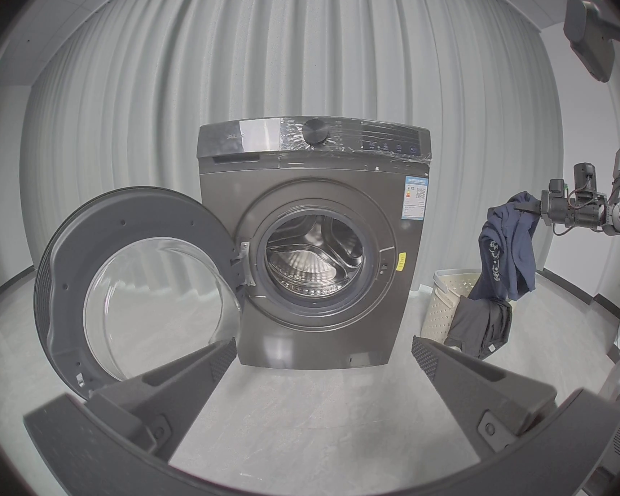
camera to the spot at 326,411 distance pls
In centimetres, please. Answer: Roughly 50.7 centimetres from the viewpoint.
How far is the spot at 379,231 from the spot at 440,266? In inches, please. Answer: I'd say 36.8 inches.
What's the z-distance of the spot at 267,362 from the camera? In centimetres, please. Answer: Depth: 64.7 centimetres.
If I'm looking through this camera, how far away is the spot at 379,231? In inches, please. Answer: Around 18.5 inches.
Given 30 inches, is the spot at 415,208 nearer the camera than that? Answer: yes
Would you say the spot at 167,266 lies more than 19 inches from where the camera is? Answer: yes
